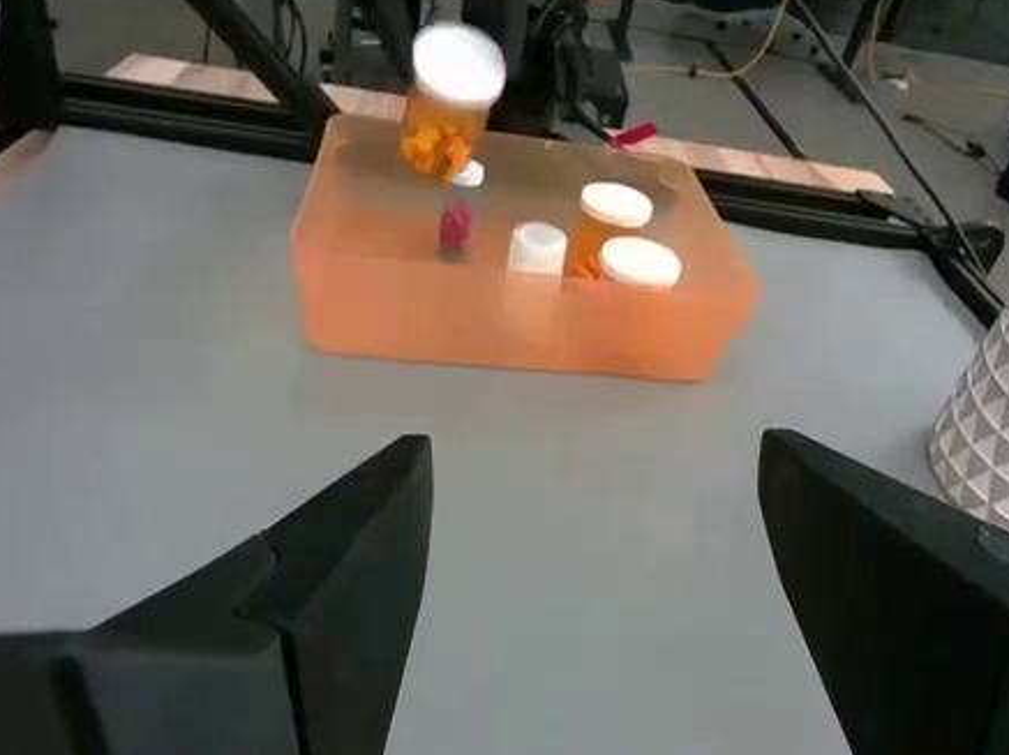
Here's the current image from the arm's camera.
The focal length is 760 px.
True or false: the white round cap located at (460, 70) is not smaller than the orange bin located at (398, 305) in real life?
false
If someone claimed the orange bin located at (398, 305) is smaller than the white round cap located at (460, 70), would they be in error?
yes
